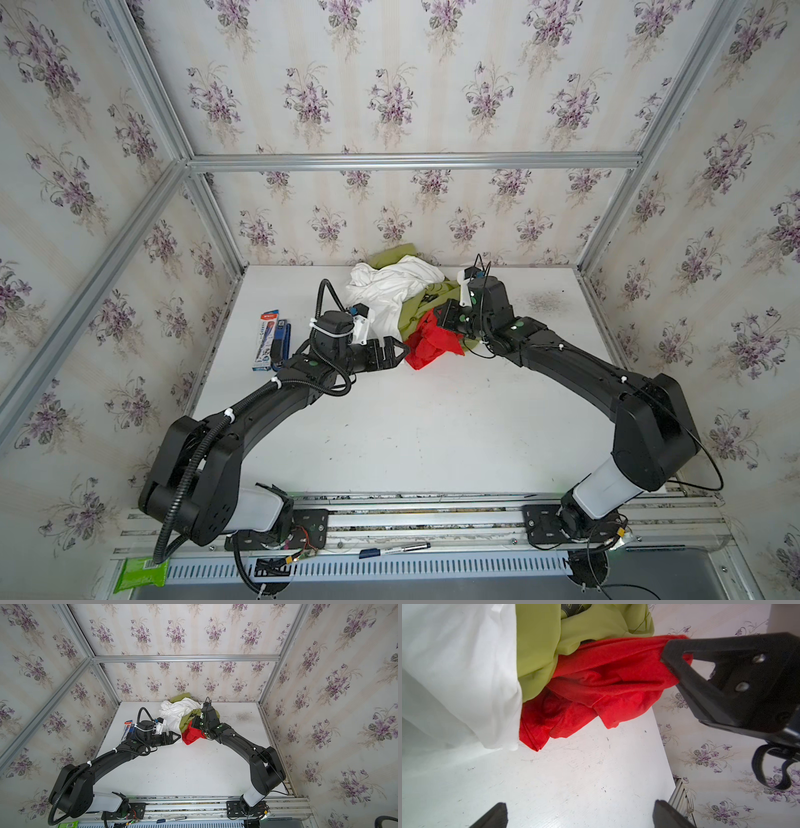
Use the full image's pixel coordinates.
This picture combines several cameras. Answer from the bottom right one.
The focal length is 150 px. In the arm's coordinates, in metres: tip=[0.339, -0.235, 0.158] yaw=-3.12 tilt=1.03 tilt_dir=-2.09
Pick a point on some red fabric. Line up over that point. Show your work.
Red fabric: pixel (602, 684)
Spot straight below the gripper: (506, 797)
Offset right in the image ≈ 0.029 m
Offset up in the image ≈ 0.100 m
Image right, in the arm's axes = (cos(yaw), sin(yaw)) = (cos(-3.12), sin(-3.12)) = (-1.000, -0.022)
Image up, in the arm's axes = (-sin(yaw), cos(yaw)) = (0.022, -1.000)
Move = offset right × image right + offset up × image up = 0.029 × (-1.000, -0.022) + 0.100 × (0.022, -1.000) = (-0.027, -0.101) m
Goal = tip + move = (0.339, -0.235) + (-0.027, -0.101) = (0.312, -0.336) m
Distance to move = √((-0.027)² + (-0.101)²) = 0.105 m
Lined up already (within 0.02 m)? 0.105 ≥ 0.02, so no
